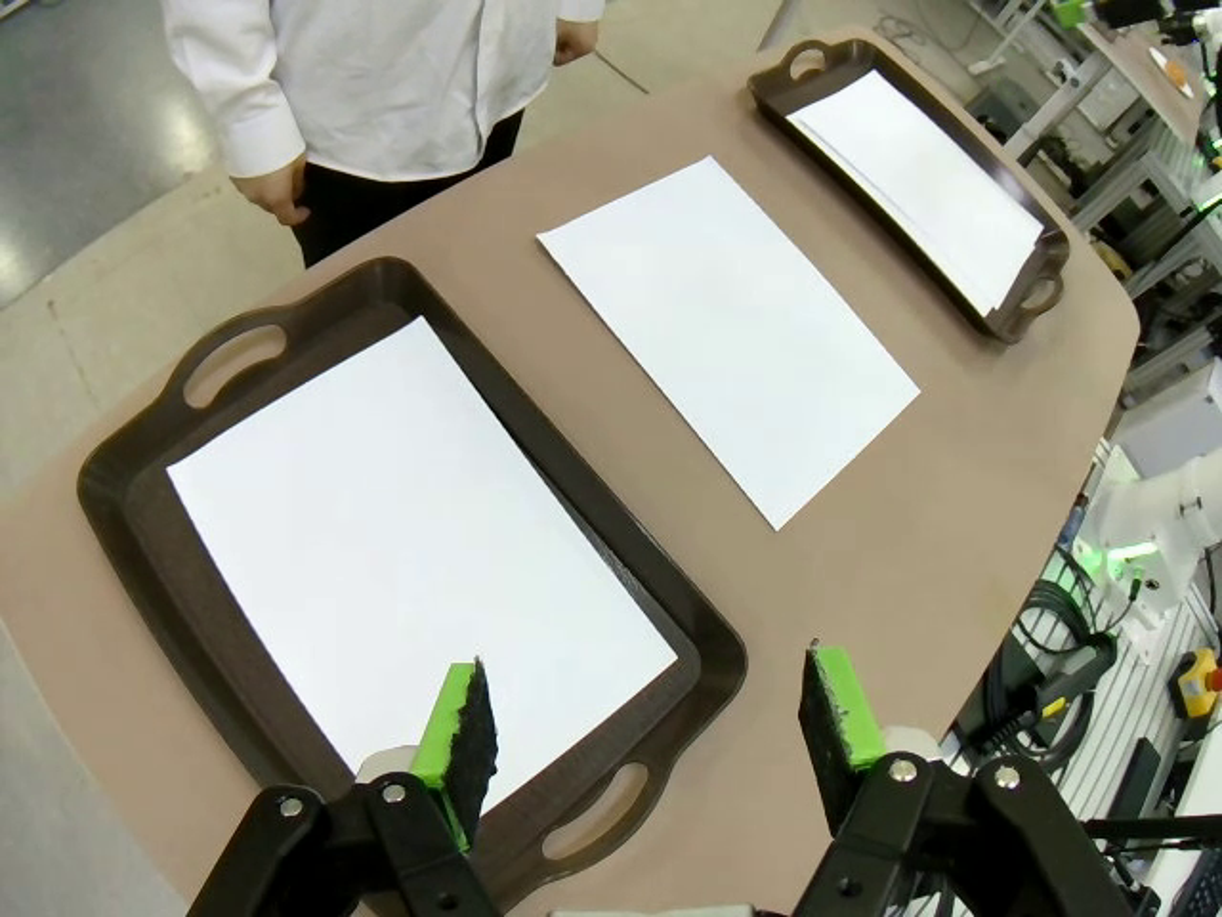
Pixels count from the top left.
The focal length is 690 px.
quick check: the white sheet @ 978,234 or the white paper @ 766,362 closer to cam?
the white paper

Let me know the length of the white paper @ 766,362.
~29.2 cm

